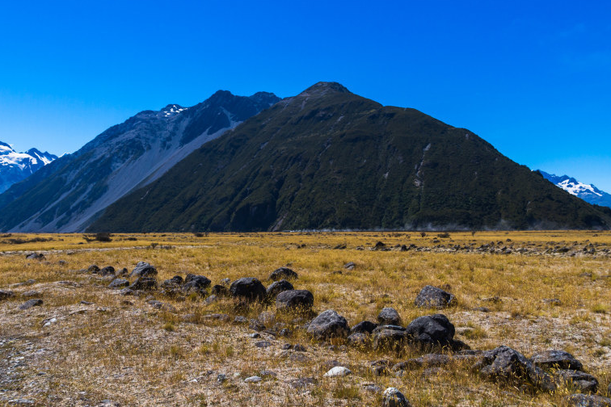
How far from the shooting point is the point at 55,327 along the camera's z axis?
51.8 feet

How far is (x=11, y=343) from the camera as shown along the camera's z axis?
45.3 ft

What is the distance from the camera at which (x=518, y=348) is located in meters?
14.6

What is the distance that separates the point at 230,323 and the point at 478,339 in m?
9.63

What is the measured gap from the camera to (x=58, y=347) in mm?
13354

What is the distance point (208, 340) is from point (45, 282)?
18.0 metres

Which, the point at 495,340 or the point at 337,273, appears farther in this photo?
the point at 337,273

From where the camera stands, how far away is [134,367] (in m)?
11.6

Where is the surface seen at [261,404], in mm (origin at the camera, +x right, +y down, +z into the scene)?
(-1055, 4619, 9327)

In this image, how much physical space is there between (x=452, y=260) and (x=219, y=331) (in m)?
31.0

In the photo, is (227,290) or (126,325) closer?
(126,325)

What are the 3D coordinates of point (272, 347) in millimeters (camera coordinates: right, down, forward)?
(-1179, 4915, 13790)

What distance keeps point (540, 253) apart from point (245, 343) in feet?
145

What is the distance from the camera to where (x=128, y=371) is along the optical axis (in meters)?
11.3

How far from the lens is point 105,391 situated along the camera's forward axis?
32.6 feet

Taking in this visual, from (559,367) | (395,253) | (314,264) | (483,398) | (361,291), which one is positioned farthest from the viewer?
(395,253)

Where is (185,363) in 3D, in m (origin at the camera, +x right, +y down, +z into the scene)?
(-3.69, 4.87, 12.05)

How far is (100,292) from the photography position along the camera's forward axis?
880 inches

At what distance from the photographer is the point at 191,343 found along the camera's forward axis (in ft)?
46.0

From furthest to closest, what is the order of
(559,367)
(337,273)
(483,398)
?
(337,273) > (559,367) > (483,398)

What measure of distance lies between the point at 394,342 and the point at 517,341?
477 cm

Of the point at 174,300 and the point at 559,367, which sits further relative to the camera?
the point at 174,300

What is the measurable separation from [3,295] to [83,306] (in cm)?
643
